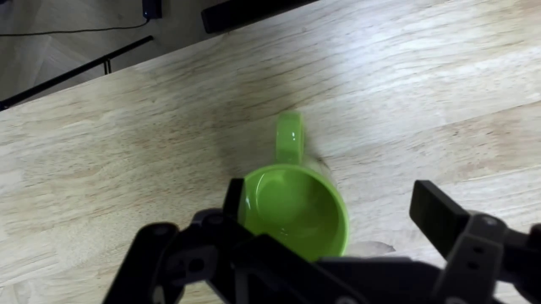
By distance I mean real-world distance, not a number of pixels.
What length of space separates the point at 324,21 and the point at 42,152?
0.32 meters

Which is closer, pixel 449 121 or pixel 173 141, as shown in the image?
pixel 449 121

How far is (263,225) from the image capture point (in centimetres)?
29.1

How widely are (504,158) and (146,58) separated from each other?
1.04m

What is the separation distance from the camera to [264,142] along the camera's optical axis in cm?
29.8

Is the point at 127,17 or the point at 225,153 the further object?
the point at 127,17

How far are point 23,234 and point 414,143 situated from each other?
425 mm

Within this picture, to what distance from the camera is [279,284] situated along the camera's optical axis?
7.9 centimetres

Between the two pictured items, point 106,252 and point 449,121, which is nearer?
point 449,121

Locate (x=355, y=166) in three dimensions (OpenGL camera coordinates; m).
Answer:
(0.078, -0.012, -0.287)

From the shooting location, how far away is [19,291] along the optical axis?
356 mm

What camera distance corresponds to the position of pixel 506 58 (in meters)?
0.26

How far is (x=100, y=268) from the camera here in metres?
0.34

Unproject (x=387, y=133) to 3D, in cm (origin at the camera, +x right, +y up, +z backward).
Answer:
(10.4, 1.8, -28.0)

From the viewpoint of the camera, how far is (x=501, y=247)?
9.3cm

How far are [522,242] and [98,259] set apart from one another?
0.37 meters

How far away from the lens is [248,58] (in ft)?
0.96
